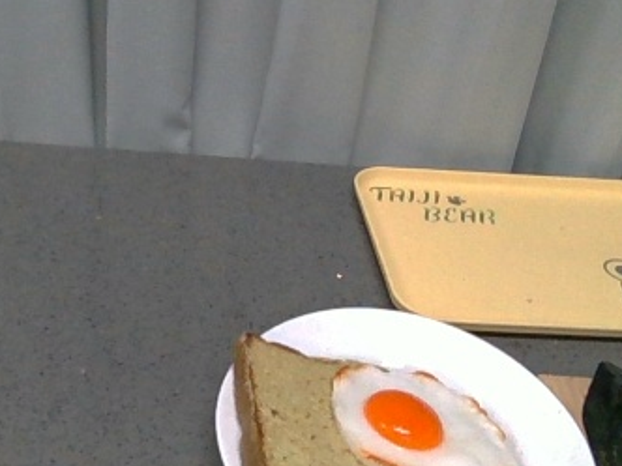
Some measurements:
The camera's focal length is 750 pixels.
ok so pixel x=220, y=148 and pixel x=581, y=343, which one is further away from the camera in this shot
Checking pixel x=220, y=148 against pixel x=581, y=343, the farther from the camera turns out to be pixel x=220, y=148.

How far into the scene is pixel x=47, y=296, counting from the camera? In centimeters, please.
Along the camera's viewing axis, pixel x=47, y=296 is 51.9 centimeters out.

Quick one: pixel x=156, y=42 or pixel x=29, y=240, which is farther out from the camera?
Between pixel x=29, y=240 and pixel x=156, y=42, the more distant from the lens is pixel x=156, y=42.

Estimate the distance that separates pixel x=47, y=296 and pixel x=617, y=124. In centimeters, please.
The Euclidean distance from pixel x=47, y=296 to pixel x=617, y=124 measures 54.8 centimeters.

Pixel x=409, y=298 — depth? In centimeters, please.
Pixel x=409, y=298 has a depth from the camera of 58.1 centimeters.

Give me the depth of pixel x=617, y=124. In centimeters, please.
Pixel x=617, y=124 appears at a camera distance of 75.2 centimeters.

